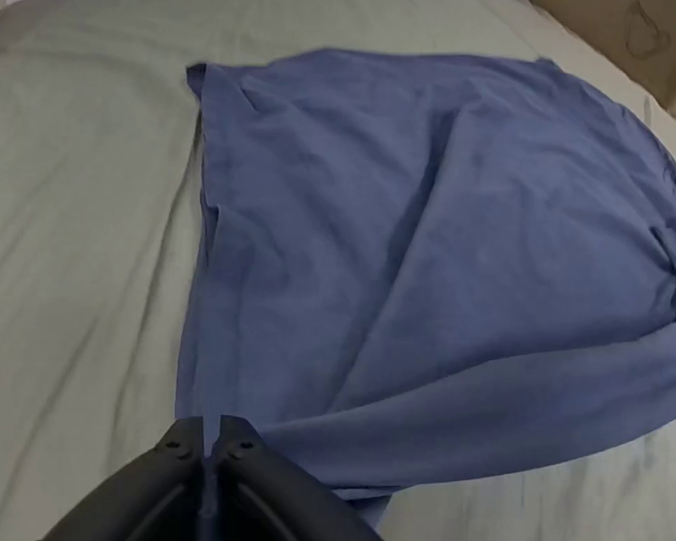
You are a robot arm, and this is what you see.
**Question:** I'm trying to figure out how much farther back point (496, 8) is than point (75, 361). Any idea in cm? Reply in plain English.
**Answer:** It's 58.1cm farther away.

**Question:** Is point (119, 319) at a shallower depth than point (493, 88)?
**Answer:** yes

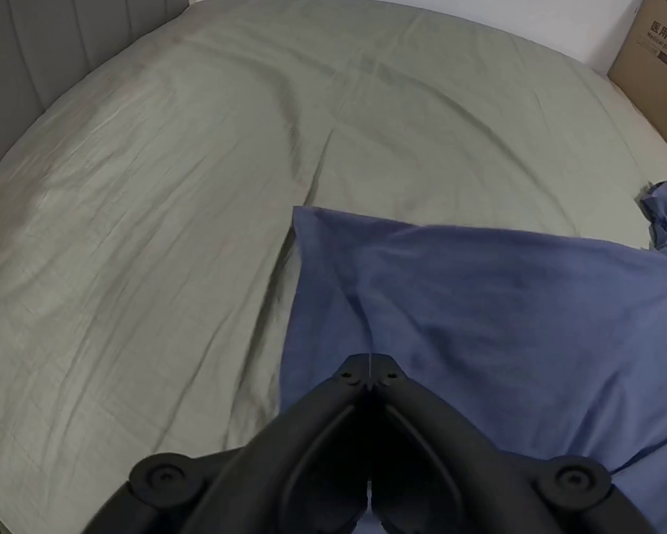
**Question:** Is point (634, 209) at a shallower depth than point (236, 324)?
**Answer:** no

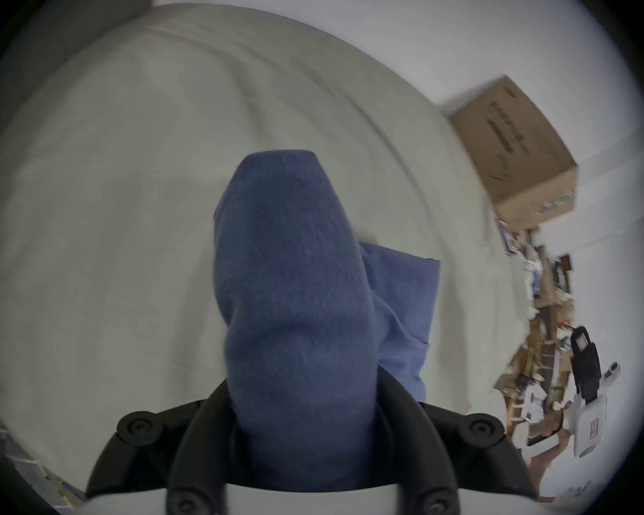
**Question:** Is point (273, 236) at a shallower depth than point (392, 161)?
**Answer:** yes

